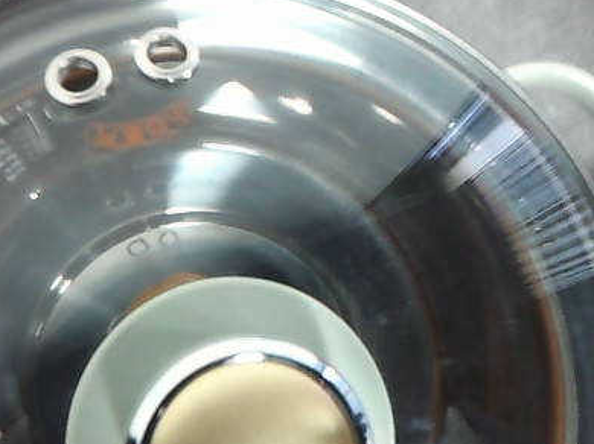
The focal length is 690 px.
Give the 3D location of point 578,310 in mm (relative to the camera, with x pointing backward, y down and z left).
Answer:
(-210, 27, -82)

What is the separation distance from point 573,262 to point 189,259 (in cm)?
14.1

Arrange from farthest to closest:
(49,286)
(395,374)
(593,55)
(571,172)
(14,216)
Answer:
(593,55) → (395,374) → (49,286) → (14,216) → (571,172)

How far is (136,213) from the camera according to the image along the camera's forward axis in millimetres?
268

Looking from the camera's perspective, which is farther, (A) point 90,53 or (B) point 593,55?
(B) point 593,55

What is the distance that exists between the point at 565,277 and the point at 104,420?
0.14 metres

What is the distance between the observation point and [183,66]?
0.19 meters

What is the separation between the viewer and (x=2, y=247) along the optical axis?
23.3 cm

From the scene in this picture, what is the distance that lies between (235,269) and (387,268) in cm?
6.2

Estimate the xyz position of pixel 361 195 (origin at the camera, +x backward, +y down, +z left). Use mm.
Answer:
(-267, -10, -25)

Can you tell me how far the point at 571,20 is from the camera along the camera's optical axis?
375 mm

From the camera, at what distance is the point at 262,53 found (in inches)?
7.72

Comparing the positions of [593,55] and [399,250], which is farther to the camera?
[593,55]

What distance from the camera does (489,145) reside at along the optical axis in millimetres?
208

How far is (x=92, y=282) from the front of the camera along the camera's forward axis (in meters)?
0.27

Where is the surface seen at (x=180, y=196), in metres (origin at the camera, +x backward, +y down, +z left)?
(-0.270, -0.010, 0.046)

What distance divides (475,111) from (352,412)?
11.0 centimetres

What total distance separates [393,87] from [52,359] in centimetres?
16.5

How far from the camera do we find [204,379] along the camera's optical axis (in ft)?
0.40

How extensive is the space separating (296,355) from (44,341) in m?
0.17

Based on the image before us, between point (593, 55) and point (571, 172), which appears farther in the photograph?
point (593, 55)

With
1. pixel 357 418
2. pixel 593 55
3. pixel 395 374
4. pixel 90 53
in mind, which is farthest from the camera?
pixel 593 55

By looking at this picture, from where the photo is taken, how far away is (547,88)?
0.749 feet
